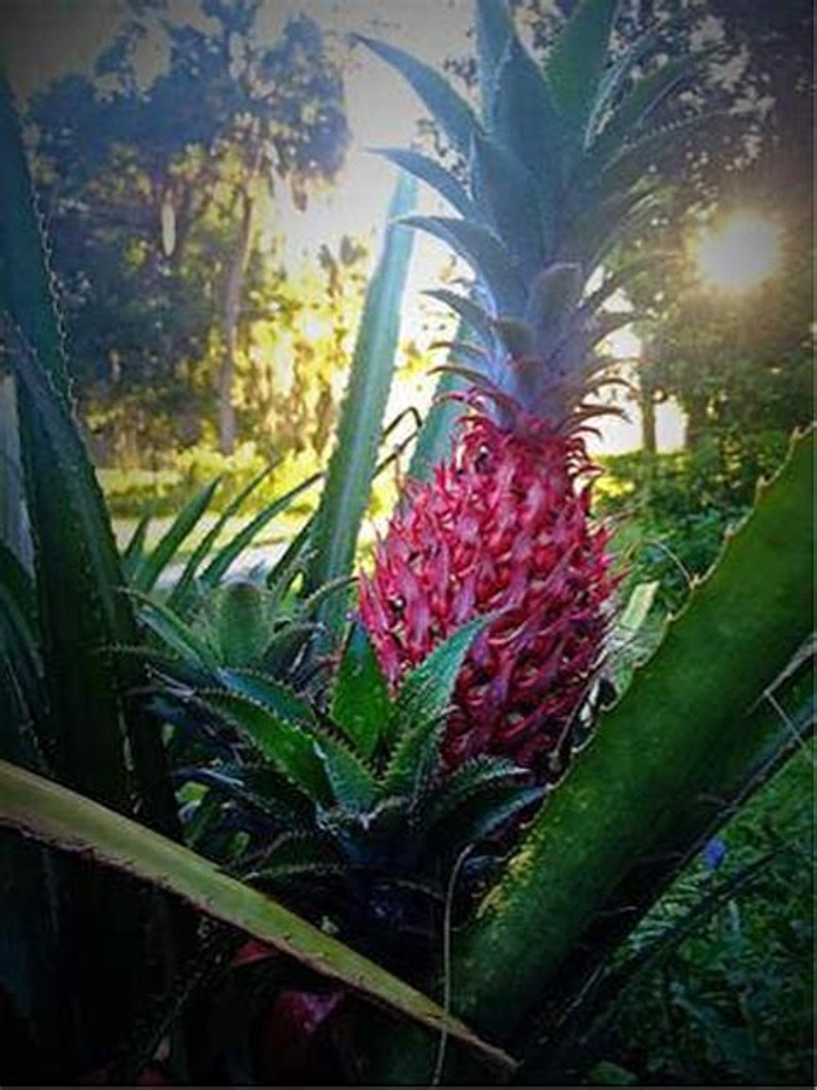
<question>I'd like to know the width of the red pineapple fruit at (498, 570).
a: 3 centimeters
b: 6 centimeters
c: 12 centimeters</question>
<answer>c</answer>
